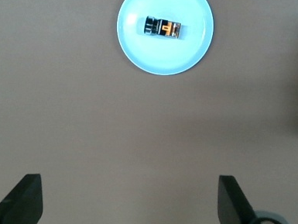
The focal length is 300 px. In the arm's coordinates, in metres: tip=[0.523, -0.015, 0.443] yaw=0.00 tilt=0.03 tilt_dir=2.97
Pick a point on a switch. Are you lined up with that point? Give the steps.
Switch: pixel (163, 28)
Spot straight below the gripper: (150, 90)
Offset right in the picture ≈ 0.027 m
Offset up in the picture ≈ 0.122 m
Picture right, in the arm's axes = (cos(yaw), sin(yaw)) = (cos(0.00), sin(0.00)) = (1.000, 0.000)
Picture up, in the arm's axes = (-sin(yaw), cos(yaw)) = (0.000, 1.000)
Move = offset right · picture right + offset up · picture up = 0.027 · (1.000, 0.000) + 0.122 · (0.000, 1.000) = (0.027, 0.122) m
New position = tip + move = (0.523, -0.015) + (0.027, 0.122) = (0.550, 0.107) m
Length of the move = √(0.027² + 0.122²) = 0.125 m
Lined up (within 0.02 m)? 0.125 ≥ 0.02, so no
